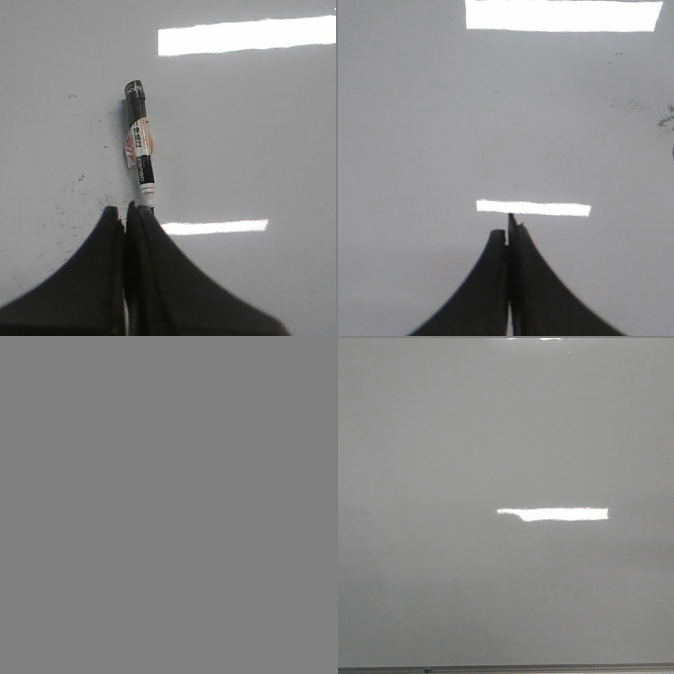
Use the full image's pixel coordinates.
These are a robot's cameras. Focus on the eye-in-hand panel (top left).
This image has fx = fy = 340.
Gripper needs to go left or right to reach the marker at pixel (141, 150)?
right
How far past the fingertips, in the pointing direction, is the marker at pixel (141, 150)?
218 millimeters
